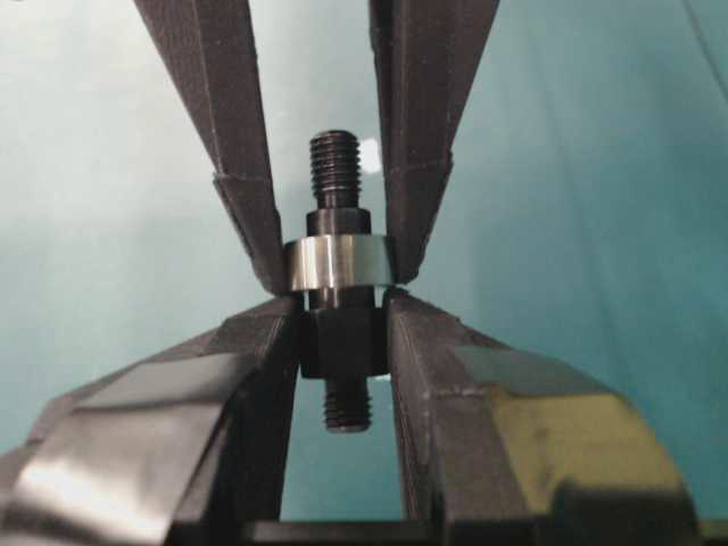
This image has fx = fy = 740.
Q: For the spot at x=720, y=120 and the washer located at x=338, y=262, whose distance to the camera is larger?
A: the spot at x=720, y=120
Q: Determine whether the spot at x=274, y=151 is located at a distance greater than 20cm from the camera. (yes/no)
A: yes
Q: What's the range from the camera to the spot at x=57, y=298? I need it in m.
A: 0.276m
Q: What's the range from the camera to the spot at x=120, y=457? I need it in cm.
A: 6.5cm
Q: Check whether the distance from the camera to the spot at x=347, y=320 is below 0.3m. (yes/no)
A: yes
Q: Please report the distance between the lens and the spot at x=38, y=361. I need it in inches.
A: 10.4in
